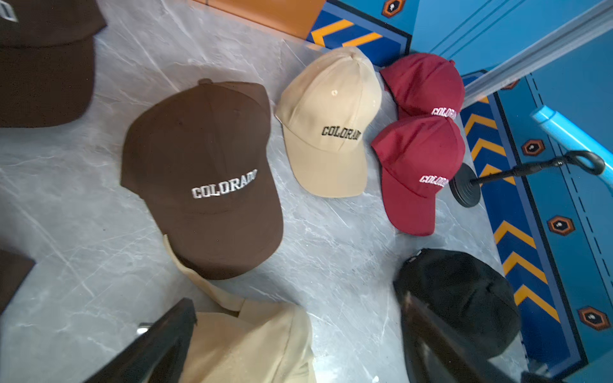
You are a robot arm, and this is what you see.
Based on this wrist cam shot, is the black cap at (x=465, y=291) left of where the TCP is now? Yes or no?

No.

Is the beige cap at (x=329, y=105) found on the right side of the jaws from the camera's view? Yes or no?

Yes.

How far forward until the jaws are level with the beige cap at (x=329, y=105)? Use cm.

28.7

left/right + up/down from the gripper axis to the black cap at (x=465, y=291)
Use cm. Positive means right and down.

[26.3, 20.3]

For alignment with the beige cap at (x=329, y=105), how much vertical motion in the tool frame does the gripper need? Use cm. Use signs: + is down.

-4.5

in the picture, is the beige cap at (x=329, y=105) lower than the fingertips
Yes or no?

No.

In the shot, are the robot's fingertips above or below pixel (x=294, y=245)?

Below.

